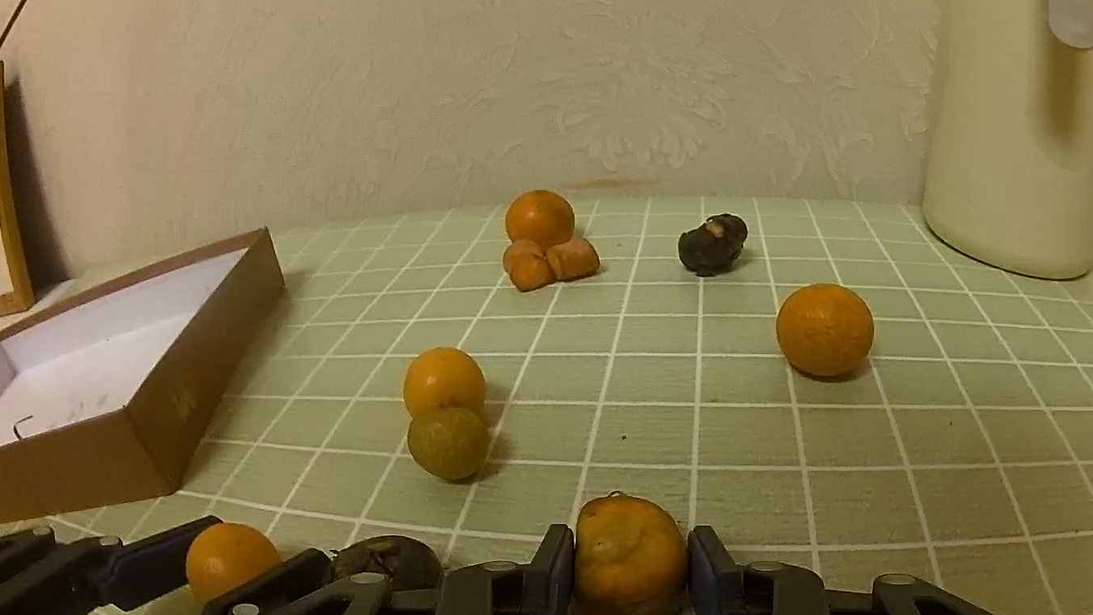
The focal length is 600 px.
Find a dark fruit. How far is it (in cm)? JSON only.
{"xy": [712, 244], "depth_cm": 30.7}
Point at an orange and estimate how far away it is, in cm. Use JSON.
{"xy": [442, 381], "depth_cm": 21.2}
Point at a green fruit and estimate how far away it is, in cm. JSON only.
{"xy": [446, 444], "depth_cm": 19.3}
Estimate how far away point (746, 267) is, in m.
0.328
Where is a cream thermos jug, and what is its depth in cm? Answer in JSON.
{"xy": [1026, 80], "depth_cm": 24.3}
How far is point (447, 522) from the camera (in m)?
0.192
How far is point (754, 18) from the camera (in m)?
0.362
